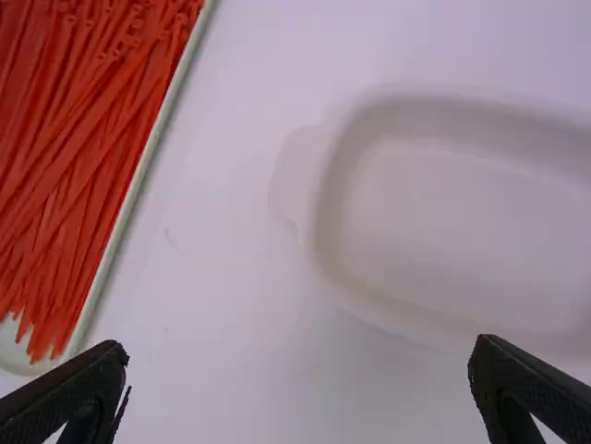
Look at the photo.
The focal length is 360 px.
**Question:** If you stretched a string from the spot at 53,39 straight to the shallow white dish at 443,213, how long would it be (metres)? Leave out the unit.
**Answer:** 0.341

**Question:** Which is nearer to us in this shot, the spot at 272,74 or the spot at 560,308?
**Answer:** spot at 560,308

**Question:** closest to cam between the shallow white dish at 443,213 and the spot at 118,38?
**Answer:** shallow white dish at 443,213

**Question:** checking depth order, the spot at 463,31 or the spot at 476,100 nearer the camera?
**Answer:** spot at 476,100

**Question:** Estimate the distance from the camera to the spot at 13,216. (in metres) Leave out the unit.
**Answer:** 0.273

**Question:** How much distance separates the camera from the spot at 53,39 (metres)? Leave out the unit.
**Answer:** 0.301

